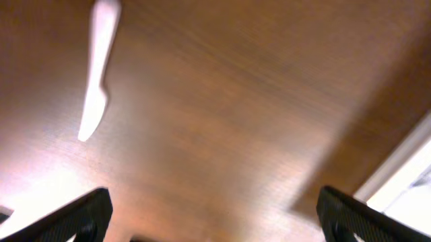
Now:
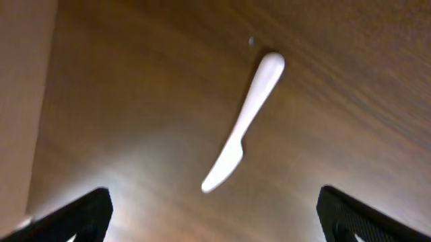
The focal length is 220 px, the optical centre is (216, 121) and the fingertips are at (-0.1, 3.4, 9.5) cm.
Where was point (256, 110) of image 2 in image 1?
[105, 52]
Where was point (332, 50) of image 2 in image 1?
out of view
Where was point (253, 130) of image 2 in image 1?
[110, 73]
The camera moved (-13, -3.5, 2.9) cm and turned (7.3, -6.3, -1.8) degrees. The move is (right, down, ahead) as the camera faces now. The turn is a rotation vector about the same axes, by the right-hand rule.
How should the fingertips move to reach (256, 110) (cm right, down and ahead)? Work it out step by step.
Same point in image 1: (105, 52)
Lens distortion: small
Without the rotation = (105, 52) rotated by (-7.3, 6.3, 1.8) degrees = (138, 81)
Disparity in x = 138 - 256 = -118 px
Pixels from centre = 138 - 216 = -78 px
Depth = (focal length × move right - pixels from centre × move ahead) / disparity = (220 × (-13) - (-78) × 2.9) / (-118) = (-2860 - (-226.2)) / (-118) = -2633.8 / (-118) = 22.3 cm
Right of the camera = (x - centre x) × depth / focal length = (256 - 216) × 22.3 / 220 = 4.1 cm
Down from the camera = (y - centre y) × depth / focal length = (110 - 121) × 22.3 / 220 = -1.1 cm
Offset = (right, down, depth) - fingertips = (4.1, -1.1, 22.3) - (-0.1, 3.4, 9.5) = (4.2, -4.5, 12.8) cm
If I closed now, would that point be between the fingertips? no
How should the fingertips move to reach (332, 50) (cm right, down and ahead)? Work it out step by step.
Same point in image 1: out of view, so can't triangulate
Depth by eye ≈ 19.5 cm
Right of the camera ≈ 10.4 cm
Down from the camera ≈ -6.4 cm
Offset = (right, down, depth) - fingertips = (10.4, -6.4, 19.5) - (-0.1, 3.4, 9.5) = (10.5, -9.8, 10.0) cm
If I closed now, would that point be between the fingertips? no
